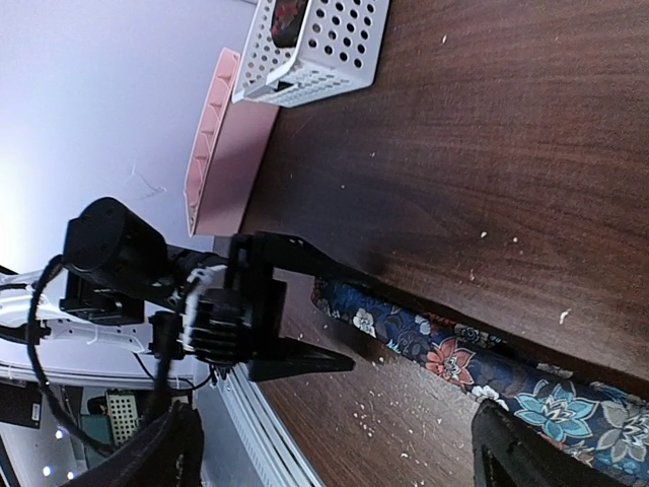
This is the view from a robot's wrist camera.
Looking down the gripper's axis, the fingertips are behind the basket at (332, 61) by 236 millimeters.
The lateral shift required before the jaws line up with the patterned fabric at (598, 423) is 110 millimeters right.
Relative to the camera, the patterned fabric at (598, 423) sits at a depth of 98 millimeters.
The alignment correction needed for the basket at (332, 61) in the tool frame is 0 millimeters left and 120 millimeters up.
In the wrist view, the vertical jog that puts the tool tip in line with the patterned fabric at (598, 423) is 21 millimeters down.
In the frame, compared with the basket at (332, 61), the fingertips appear lower.
